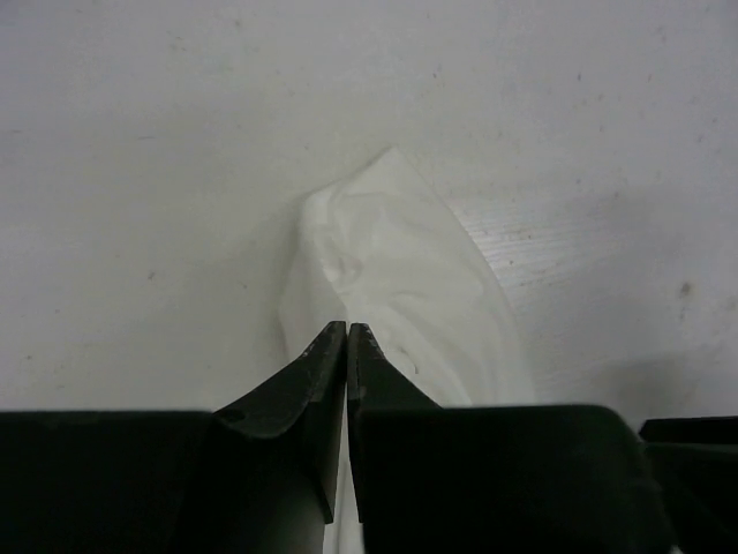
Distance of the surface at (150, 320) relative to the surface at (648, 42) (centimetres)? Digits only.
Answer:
38.6
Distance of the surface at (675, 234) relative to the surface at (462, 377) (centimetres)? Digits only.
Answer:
17.5
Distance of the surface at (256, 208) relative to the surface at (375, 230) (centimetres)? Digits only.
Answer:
7.3
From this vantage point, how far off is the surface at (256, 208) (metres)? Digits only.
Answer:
0.273
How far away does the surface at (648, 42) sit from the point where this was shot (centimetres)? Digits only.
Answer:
32.0
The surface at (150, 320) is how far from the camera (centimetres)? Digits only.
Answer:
25.7
